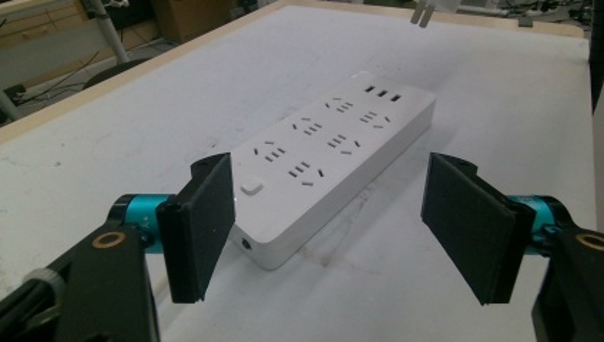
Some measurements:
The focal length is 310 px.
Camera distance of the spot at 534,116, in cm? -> Approximately 30.1 centimetres
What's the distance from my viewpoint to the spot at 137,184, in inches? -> Approximately 10.4 inches
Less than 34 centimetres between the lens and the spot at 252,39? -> Nope
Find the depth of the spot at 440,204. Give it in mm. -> Approximately 100 millimetres
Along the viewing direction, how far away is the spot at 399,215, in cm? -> Approximately 22.1 centimetres
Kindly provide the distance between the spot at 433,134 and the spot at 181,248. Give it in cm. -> Approximately 26.7 centimetres
